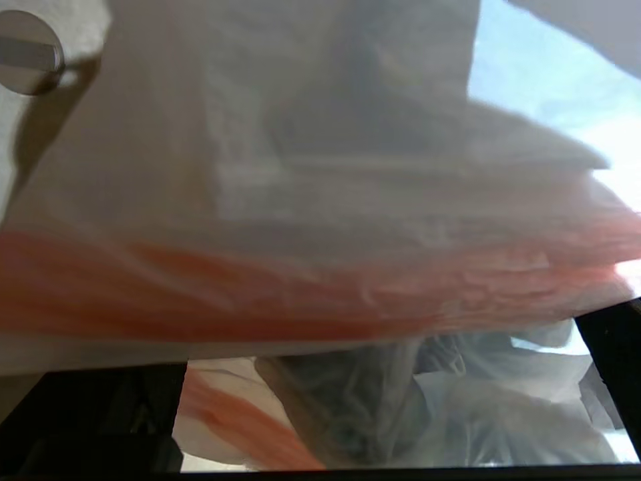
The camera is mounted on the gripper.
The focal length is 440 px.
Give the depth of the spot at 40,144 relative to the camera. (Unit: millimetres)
354

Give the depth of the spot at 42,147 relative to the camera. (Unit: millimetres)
354

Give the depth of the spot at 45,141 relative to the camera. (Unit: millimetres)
353

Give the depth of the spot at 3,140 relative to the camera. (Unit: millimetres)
353

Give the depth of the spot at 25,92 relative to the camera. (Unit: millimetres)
342

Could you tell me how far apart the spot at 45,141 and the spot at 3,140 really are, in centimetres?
3.2

